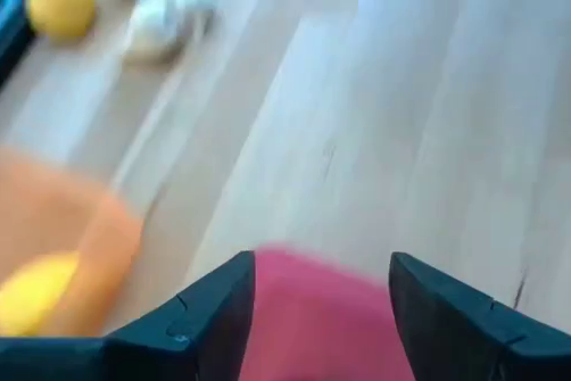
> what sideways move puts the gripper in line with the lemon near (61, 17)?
That's 217mm left.
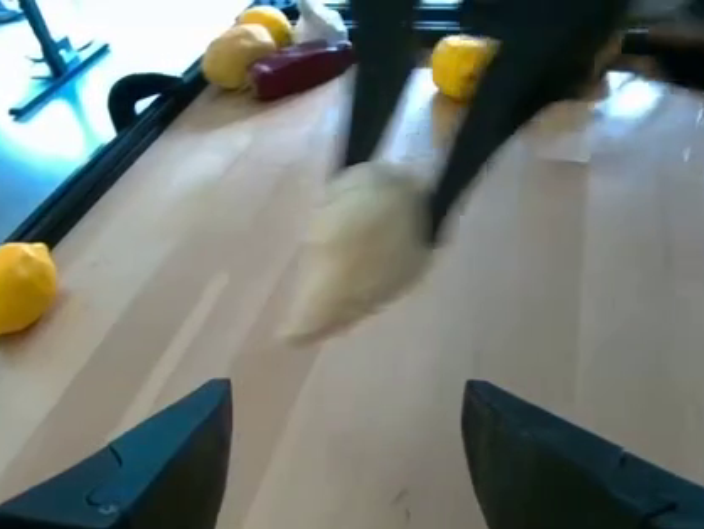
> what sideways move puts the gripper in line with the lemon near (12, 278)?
That's 199mm left.
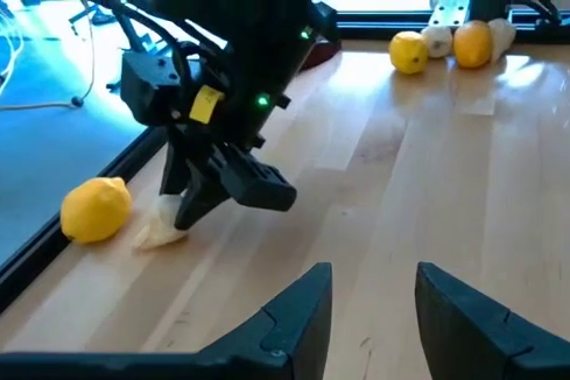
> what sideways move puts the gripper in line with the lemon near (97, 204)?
That's 237mm left.
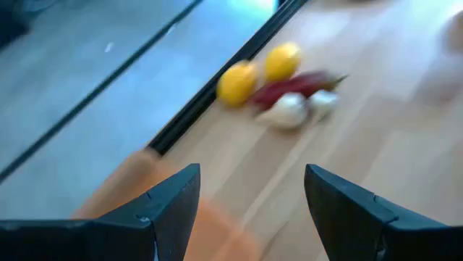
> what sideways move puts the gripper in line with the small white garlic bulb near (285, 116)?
That's 59mm right.
